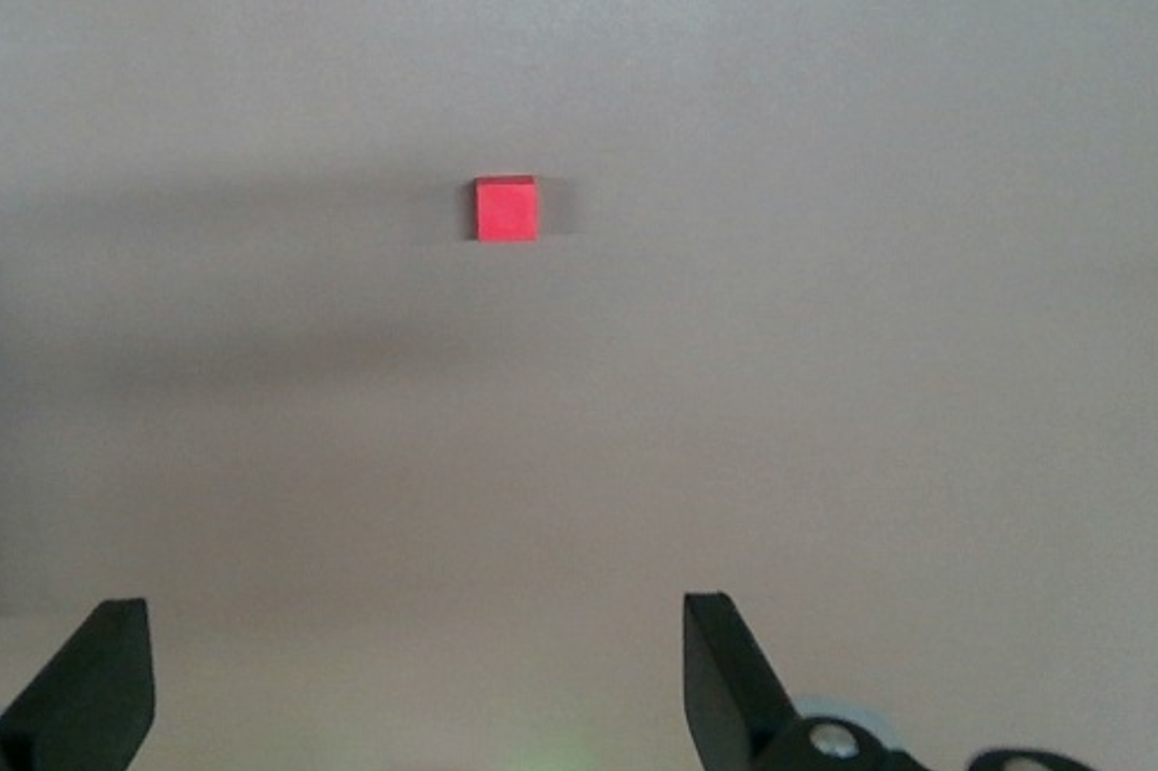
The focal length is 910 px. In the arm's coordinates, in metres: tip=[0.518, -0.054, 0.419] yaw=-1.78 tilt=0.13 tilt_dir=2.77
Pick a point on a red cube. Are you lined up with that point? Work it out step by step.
Red cube: at (507, 204)
Where the gripper would land: (469, 217)
Offset right in the picture ≈ 0.025 m
Offset up in the picture ≈ 0.013 m
Picture right, in the arm's axes = (cos(yaw), sin(yaw)) = (cos(-1.78), sin(-1.78)) = (-0.208, -0.978)
Picture up, in the arm's axes = (-sin(yaw), cos(yaw)) = (0.978, -0.208)
Move = offset right × picture right + offset up × picture up = 0.025 × (-0.208, -0.978) + 0.013 × (0.978, -0.208) = (0.008, -0.027) m
Goal = tip + move = (0.518, -0.054) + (0.008, -0.027) = (0.526, -0.081) m
Distance to move = √(0.008² + (-0.027)²) = 0.028 m
Lined up (within 0.02 m)? 0.028 ≥ 0.02, so no
